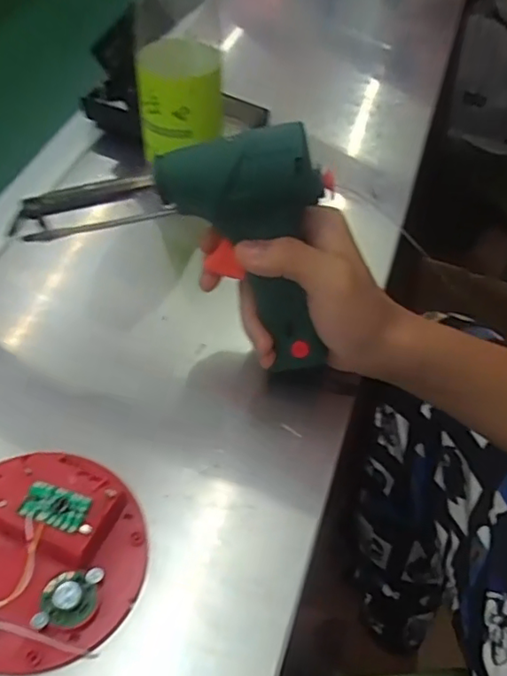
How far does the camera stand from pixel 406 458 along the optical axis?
559 mm

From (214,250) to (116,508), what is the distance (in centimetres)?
16.5

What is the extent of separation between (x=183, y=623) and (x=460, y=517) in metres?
0.297

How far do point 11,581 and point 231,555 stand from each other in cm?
11.9

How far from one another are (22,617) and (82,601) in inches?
1.25

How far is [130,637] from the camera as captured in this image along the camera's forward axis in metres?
0.282

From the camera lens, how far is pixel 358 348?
1.200 ft

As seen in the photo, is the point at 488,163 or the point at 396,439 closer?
the point at 396,439

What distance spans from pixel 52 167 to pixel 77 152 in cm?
3.1

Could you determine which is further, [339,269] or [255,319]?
[255,319]

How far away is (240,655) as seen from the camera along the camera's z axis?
28.2cm

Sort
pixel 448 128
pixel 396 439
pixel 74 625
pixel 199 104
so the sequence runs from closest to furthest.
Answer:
pixel 74 625
pixel 199 104
pixel 396 439
pixel 448 128

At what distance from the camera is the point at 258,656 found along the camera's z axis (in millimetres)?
283

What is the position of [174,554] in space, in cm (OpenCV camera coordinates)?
(-4.4, 12.0, 31.0)

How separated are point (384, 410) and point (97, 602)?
1.246ft

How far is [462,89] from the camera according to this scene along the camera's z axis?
98.2 cm

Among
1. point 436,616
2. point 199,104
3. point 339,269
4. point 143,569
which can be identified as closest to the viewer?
point 143,569

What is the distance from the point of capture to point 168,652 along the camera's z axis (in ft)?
0.915

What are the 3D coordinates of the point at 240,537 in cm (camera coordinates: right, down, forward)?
(-0.7, 11.4, 32.3)

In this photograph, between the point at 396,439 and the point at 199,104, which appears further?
the point at 396,439

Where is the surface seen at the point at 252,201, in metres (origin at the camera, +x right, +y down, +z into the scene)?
(-0.001, -0.073, 0.332)

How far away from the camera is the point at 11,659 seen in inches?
10.51

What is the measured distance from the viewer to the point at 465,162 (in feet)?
3.597
